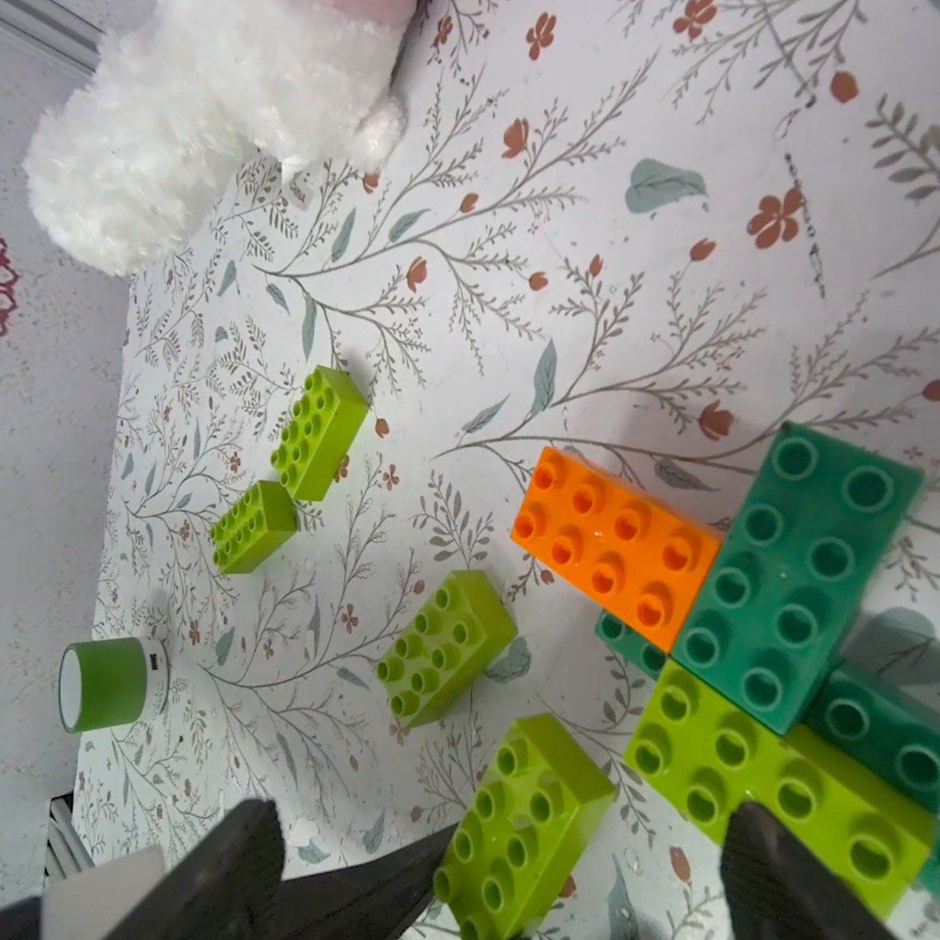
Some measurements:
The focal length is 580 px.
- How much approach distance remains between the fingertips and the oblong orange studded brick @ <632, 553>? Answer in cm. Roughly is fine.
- 8 centimeters.
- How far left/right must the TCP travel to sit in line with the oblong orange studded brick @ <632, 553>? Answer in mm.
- Right: 36 millimeters.
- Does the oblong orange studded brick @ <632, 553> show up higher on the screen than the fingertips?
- Yes.
